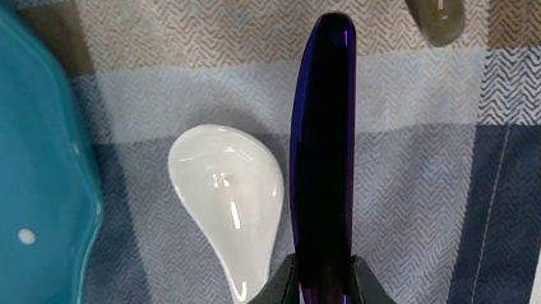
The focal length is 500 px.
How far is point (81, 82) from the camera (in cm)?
18.6
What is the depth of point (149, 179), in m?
0.197
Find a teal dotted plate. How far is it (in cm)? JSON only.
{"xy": [10, 208], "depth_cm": 19.9}
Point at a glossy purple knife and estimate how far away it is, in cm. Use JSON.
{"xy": [322, 130], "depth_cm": 13.3}
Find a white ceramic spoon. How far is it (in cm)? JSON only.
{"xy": [226, 175], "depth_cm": 18.9}
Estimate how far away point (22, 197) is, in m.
0.197
